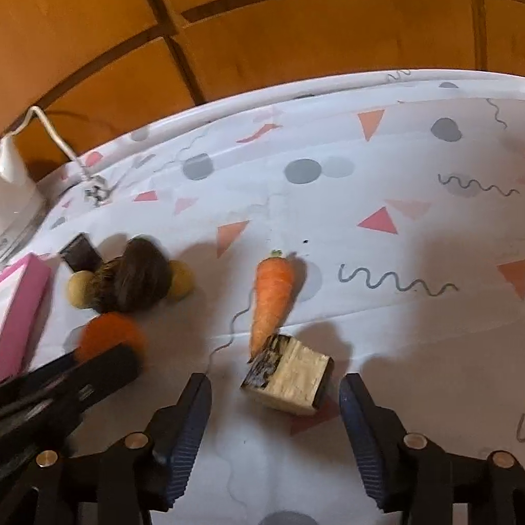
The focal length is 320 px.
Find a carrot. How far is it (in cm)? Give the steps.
Location: (274, 272)
Endpoints: (256, 304), (288, 308)
Apparent size = sqrt((288 - 256)^2 + (308 - 304)^2) = 32 px
Actual size: about 1.7 cm
Distance = focal length * actual size / apparent size = 320 * 1.7 / 32 = 17.0 cm
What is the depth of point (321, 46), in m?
0.29
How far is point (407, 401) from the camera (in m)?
0.12
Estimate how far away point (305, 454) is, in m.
0.12
